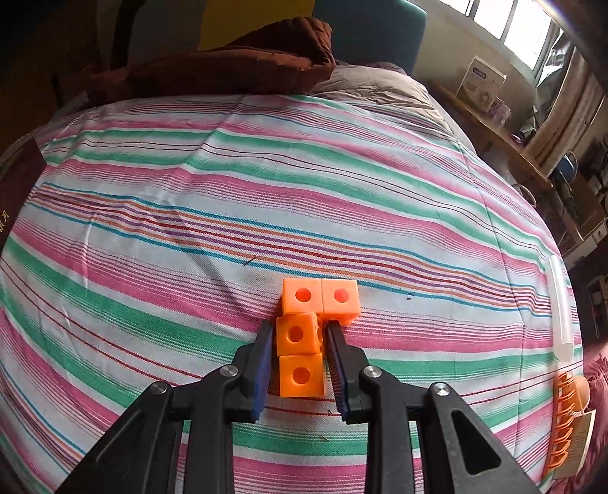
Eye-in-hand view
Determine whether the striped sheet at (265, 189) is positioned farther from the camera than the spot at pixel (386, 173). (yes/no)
No.
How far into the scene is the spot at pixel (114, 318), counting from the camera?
0.105 m.
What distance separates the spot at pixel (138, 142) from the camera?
0.182 m.
